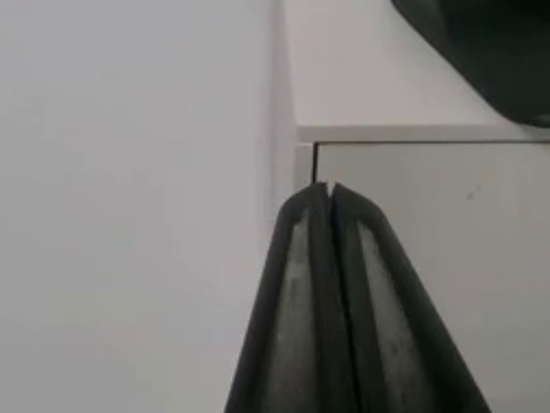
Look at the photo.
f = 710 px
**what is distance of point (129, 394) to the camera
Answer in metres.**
0.929 metres

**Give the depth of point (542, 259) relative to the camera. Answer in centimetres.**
41.9 centimetres

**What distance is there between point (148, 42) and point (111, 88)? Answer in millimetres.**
58 millimetres

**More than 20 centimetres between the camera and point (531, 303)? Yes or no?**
yes

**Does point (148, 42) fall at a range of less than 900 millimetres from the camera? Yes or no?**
yes

